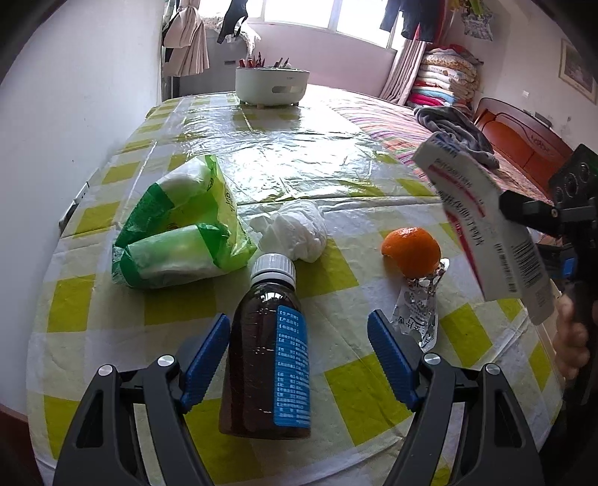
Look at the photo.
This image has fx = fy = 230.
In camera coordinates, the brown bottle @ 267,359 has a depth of 9.4 cm.
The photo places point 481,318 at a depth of 17.2 cm.
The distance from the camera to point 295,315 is 11.3 cm.
